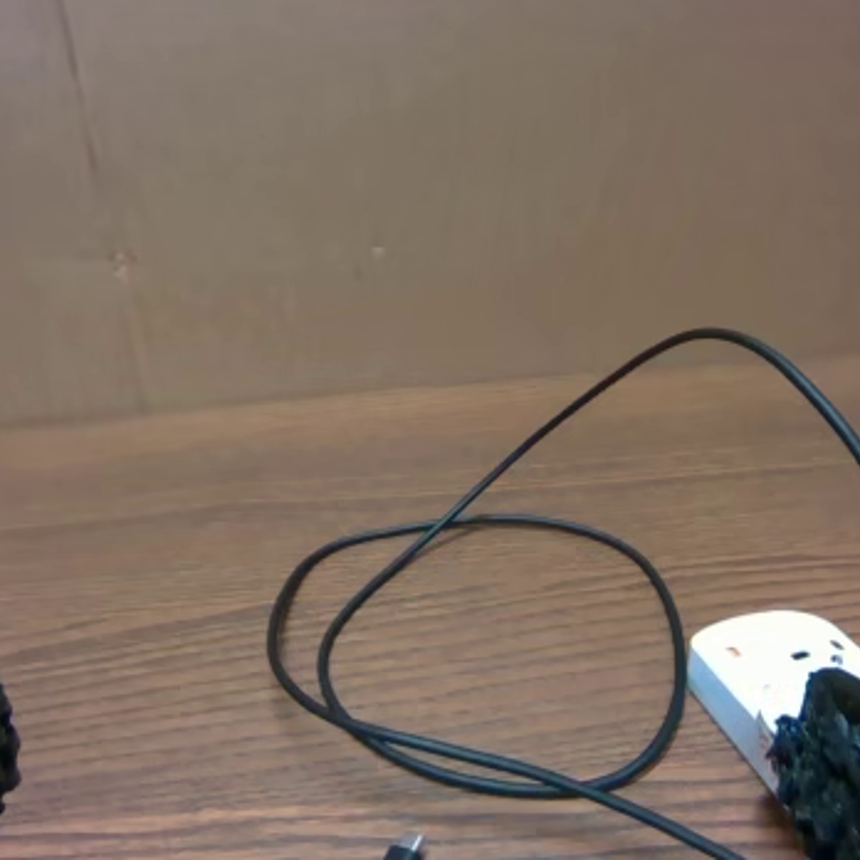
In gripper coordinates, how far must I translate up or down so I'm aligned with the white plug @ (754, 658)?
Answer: 14.9 centimeters down.
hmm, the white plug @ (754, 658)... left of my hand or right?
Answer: Right.
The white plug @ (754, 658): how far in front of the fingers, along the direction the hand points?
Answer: 17.6 centimeters.
